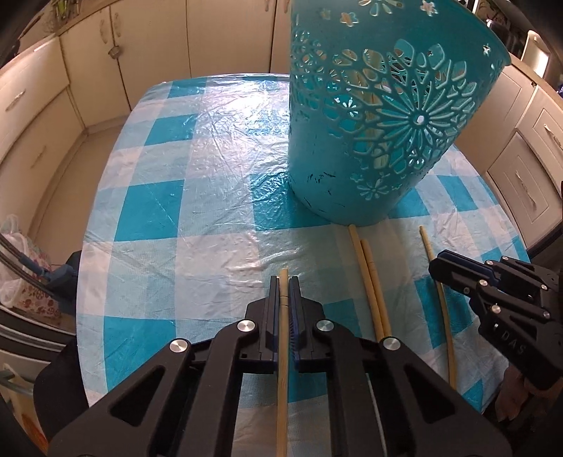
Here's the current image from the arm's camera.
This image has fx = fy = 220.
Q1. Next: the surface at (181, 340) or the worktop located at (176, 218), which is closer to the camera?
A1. the surface at (181, 340)

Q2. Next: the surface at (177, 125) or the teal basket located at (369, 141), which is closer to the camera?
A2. the teal basket located at (369, 141)

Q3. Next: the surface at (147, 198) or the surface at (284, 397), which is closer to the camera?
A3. the surface at (284, 397)

